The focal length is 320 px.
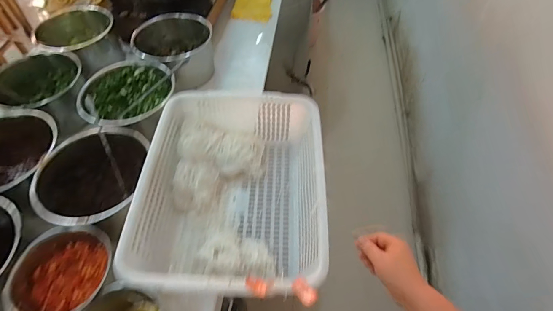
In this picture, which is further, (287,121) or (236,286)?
(287,121)

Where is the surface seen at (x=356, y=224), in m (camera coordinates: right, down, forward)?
(0.438, 0.376, 1.710)

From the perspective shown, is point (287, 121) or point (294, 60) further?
point (294, 60)

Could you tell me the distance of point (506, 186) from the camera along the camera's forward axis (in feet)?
2.775

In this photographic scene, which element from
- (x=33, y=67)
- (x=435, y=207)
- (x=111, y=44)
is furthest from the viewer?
(x=435, y=207)

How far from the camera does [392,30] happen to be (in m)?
2.403

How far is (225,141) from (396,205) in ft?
3.933

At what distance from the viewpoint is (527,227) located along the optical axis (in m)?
0.777

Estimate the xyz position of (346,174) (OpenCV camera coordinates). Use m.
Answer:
(0.438, 0.119, 1.975)

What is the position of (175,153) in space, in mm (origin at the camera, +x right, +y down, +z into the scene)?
(-223, -5, 706)

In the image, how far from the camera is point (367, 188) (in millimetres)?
1835

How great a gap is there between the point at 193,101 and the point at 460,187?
0.918 m

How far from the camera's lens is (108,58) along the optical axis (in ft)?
3.206

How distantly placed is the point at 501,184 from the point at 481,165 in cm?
11.0

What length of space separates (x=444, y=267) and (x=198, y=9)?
4.600 ft

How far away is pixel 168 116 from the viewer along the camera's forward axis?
0.704m

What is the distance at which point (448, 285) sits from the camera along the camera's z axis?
1.266 meters

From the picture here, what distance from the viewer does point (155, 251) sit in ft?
1.935

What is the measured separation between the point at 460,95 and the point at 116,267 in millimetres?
1245

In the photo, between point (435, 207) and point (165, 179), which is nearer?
point (165, 179)

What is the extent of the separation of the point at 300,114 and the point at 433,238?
97.4 centimetres

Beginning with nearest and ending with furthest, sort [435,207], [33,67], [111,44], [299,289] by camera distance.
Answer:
1. [299,289]
2. [33,67]
3. [111,44]
4. [435,207]

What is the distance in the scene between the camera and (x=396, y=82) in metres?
2.119
